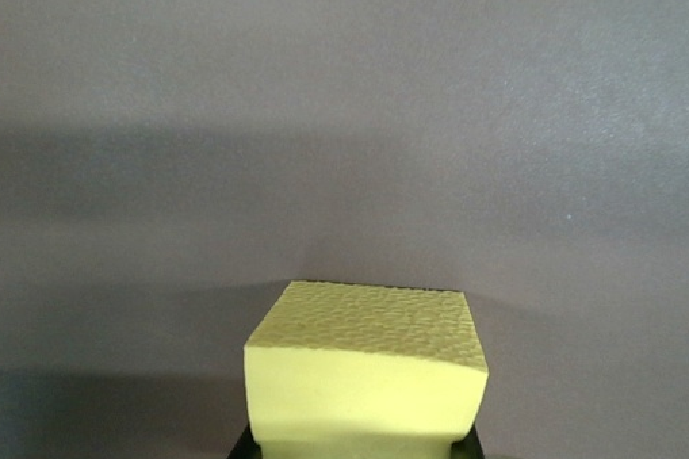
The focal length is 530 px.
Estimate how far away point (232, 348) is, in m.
0.188
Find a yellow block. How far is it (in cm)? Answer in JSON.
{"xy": [368, 377], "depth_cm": 12.8}
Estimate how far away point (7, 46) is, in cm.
17.2
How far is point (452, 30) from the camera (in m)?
0.171
